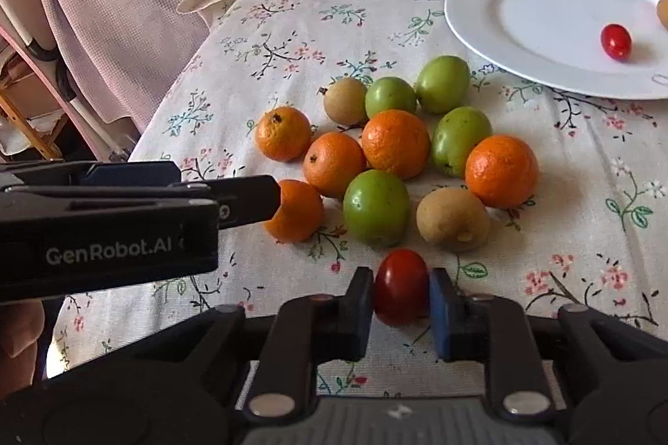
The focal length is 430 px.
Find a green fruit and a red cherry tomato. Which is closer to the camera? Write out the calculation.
Green fruit: at (376, 207), depth: about 17.6 cm
Red cherry tomato: at (401, 289), depth: about 13.1 cm
Compare the depths: 13.1 < 17.6
Closer to the camera: red cherry tomato
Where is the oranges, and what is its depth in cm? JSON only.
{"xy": [395, 143], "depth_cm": 19.3}
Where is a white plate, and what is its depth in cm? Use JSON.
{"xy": [520, 18], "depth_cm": 27.7}
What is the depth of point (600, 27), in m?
0.258
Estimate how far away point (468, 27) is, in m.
0.259
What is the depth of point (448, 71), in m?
0.224
